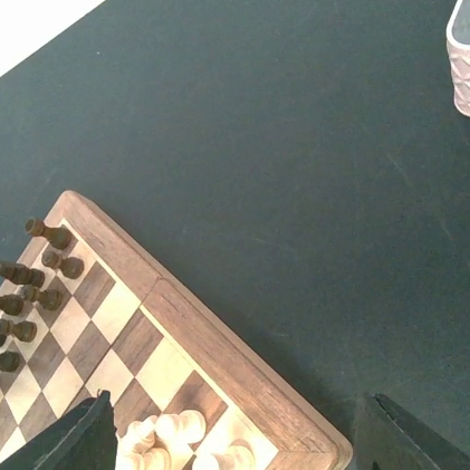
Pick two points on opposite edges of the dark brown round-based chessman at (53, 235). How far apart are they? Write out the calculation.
Actual span ≈ 3.4 cm
Opposite edges: (24, 226), (71, 241)
Apparent span = sqrt((71 - 24)^2 + (241 - 226)^2) = 49 px
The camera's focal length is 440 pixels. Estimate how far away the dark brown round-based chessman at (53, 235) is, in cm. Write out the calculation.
Depth = focal length * actual span / apparent span = 440 * 3.4 / 49 = 30.5 cm
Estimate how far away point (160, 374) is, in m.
0.248
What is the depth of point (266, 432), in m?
0.206
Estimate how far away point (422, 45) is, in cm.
25.1
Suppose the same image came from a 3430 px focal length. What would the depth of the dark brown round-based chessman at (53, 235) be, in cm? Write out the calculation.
Depth = focal length * actual span / apparent span = 3430 * 3.4 / 49 = 238.0 cm
